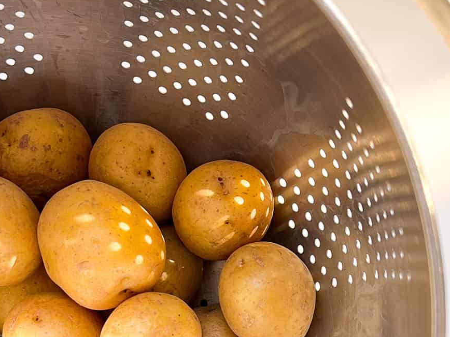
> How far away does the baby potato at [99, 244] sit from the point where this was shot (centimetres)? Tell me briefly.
About 33.2 centimeters from the camera.
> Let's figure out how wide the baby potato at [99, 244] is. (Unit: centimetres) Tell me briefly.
roughly 4.2 centimeters
